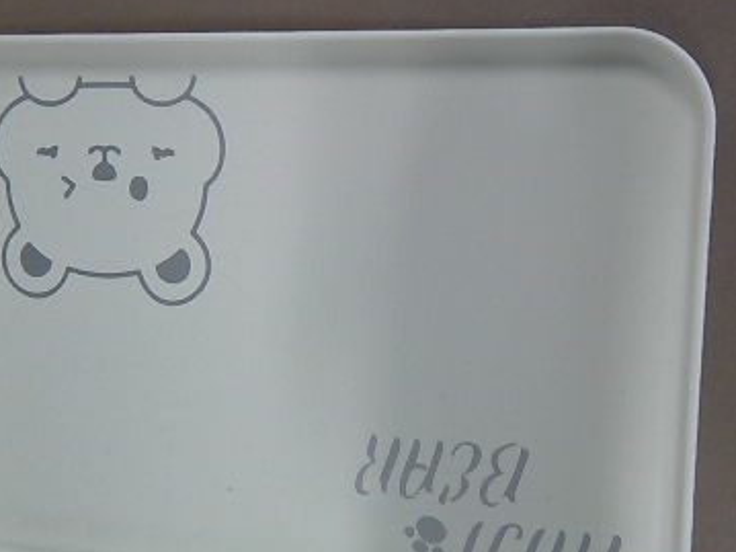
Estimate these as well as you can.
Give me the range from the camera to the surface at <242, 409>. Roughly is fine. 377 millimetres
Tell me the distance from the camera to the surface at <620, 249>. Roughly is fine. 333 millimetres
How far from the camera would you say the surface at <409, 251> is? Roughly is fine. 355 millimetres
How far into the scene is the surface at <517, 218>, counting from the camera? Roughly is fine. 343 millimetres
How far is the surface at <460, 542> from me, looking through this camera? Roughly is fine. 353 millimetres
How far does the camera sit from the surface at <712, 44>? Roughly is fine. 324 millimetres
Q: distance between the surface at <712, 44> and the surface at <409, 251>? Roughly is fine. 129 millimetres
